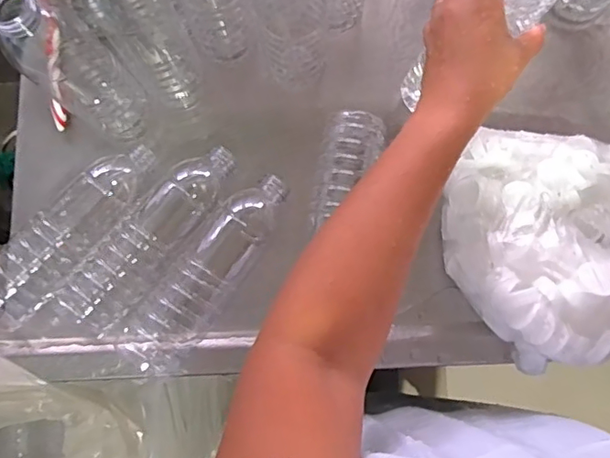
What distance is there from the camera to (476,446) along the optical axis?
1.149 ft

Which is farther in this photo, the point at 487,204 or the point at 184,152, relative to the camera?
the point at 184,152

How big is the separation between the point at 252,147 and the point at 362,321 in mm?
268

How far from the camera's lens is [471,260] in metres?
0.444

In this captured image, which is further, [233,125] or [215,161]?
[233,125]

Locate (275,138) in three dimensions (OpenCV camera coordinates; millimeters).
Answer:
(-30, -91, 538)

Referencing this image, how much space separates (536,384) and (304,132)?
1203mm

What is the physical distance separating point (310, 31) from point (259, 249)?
0.229 metres

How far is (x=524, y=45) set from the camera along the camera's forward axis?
1.331 ft

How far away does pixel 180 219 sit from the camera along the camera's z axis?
0.535 m

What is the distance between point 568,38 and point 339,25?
24.0 cm

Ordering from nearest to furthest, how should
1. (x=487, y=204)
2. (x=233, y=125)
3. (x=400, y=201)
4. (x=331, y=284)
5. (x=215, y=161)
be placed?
1. (x=331, y=284)
2. (x=400, y=201)
3. (x=487, y=204)
4. (x=215, y=161)
5. (x=233, y=125)

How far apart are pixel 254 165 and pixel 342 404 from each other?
299mm

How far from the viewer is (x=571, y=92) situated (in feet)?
1.750

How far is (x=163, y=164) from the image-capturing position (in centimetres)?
53.5

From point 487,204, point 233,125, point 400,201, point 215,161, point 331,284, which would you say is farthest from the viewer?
point 233,125

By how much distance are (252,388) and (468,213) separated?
0.262m

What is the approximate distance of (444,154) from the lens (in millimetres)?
377

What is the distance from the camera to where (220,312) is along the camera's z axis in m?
0.489

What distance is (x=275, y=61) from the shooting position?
540mm

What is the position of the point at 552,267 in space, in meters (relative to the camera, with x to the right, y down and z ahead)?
(0.194, 0.030, 0.417)

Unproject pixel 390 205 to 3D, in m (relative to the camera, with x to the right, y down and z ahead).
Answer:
(0.056, -0.015, 0.351)
